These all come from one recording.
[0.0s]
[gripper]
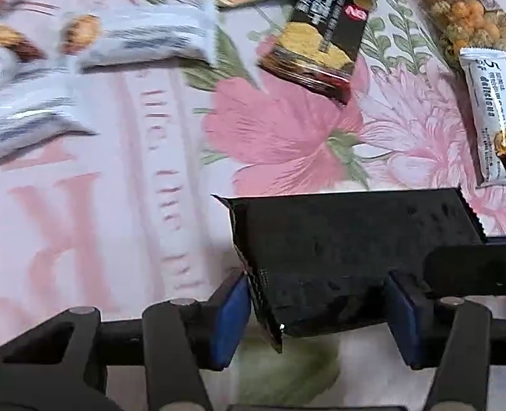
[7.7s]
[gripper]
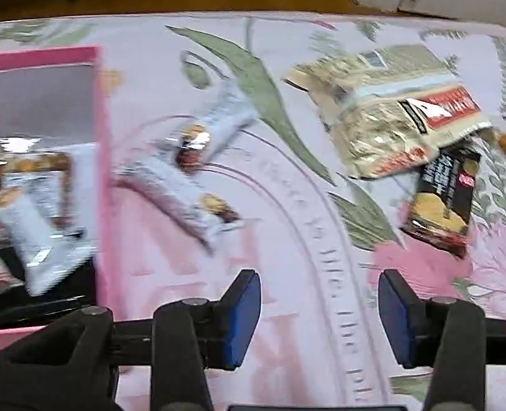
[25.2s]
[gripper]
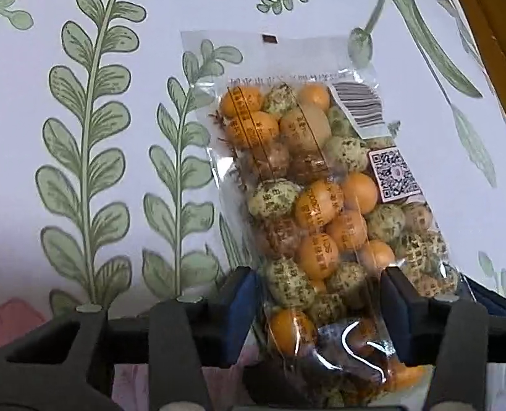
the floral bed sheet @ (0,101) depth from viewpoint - 15 cm.
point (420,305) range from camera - 11 cm.
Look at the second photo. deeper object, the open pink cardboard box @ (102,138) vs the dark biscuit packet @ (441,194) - The dark biscuit packet.
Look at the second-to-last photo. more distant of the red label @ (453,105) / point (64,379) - The red label @ (453,105).
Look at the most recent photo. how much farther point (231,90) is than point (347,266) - 3 cm.
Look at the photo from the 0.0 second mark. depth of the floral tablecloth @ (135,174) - 24 cm.
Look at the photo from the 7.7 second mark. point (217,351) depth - 10 cm.
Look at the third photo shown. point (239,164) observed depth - 18 cm.
